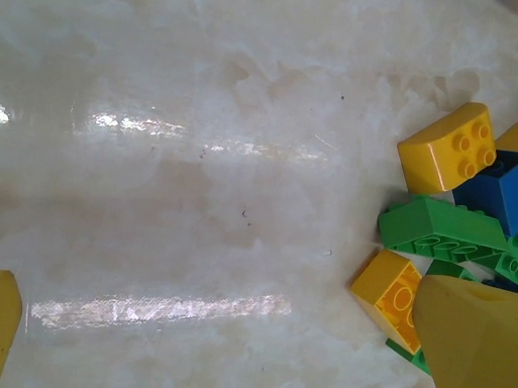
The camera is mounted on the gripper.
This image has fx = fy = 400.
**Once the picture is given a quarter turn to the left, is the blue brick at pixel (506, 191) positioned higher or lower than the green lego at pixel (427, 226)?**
Higher

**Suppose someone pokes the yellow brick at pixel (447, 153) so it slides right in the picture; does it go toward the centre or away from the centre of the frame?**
Away from the centre

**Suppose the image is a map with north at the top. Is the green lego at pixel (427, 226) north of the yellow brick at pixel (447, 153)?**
No

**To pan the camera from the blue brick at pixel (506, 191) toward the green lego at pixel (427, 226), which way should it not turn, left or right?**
Right

